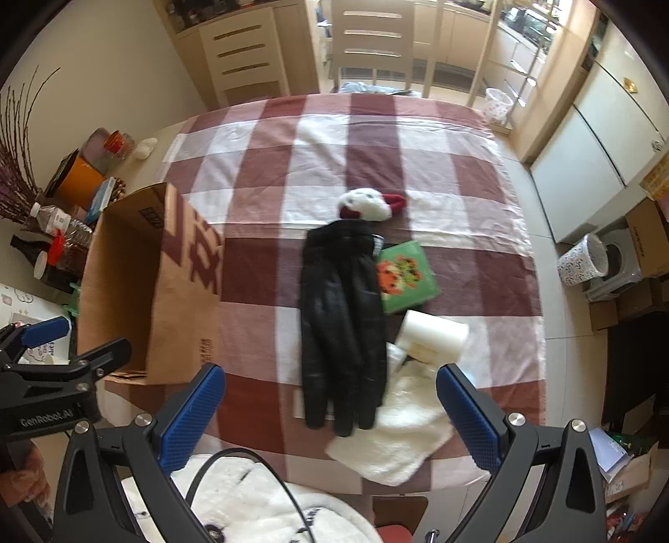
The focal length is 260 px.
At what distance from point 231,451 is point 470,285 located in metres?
0.424

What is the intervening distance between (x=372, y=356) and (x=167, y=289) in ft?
0.726

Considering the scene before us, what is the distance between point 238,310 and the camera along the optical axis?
14.34 inches

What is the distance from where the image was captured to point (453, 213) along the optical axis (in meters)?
0.377

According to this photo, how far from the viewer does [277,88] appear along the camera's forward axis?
36.16 inches

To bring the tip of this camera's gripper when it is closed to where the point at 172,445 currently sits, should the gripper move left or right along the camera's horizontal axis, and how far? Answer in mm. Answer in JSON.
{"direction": "left", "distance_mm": 54}

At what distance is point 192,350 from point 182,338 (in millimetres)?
27

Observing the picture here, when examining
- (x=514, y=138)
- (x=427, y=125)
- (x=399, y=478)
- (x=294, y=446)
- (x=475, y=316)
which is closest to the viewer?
(x=399, y=478)

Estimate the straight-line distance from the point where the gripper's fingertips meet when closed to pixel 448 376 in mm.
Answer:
59

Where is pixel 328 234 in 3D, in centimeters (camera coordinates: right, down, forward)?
(-0.1, -6.3, 29.4)

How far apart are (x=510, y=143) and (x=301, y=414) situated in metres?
2.119

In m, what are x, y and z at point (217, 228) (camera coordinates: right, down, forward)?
(-0.193, -0.104, 0.407)

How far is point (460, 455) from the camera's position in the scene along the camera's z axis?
27.9cm

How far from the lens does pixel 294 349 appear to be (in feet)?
1.124

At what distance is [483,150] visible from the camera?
1.349 ft

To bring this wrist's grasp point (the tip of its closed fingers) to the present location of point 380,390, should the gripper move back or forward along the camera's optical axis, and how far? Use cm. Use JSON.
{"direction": "forward", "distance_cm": 12.0}

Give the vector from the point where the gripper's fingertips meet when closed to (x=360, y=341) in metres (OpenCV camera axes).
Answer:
(0.031, 0.017, 0.128)

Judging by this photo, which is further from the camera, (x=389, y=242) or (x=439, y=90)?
(x=439, y=90)

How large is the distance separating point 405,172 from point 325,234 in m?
0.226

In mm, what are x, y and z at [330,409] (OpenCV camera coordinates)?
(1, 139, 273)

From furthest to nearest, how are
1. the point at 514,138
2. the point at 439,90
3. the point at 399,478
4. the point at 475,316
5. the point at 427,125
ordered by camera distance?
the point at 439,90, the point at 514,138, the point at 427,125, the point at 475,316, the point at 399,478

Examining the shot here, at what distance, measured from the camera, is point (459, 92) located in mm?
1498

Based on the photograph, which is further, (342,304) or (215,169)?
(215,169)

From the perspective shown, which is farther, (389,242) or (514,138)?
(514,138)

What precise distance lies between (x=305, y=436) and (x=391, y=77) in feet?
7.290

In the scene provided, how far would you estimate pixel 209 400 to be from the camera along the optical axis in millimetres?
95

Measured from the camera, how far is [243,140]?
0.464m
